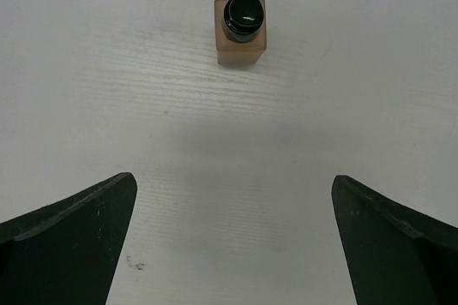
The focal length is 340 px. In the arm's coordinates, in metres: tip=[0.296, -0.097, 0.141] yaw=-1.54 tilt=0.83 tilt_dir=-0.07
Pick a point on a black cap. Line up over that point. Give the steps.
Black cap: at (244, 13)
Spot straight below the gripper: (222, 154)
Gap right in the image ≈ 0.008 m
Gap up in the image ≈ 0.082 m
Image right, in the arm's axes = (cos(yaw), sin(yaw)) = (cos(-1.54), sin(-1.54)) = (0.031, -1.000)
Image up, in the arm's axes = (-sin(yaw), cos(yaw)) = (1.000, 0.031)
Move = gap right × image right + gap up × image up = 0.008 × (0.031, -1.000) + 0.082 × (1.000, 0.031) = (0.082, -0.005) m
New position = tip + move = (0.296, -0.097) + (0.082, -0.005) = (0.378, -0.102) m
Distance to move = √(0.082² + (-0.005)²) = 0.082 m
Lined up before the move (within 0.02 m)? 0.082 ≥ 0.02, so no
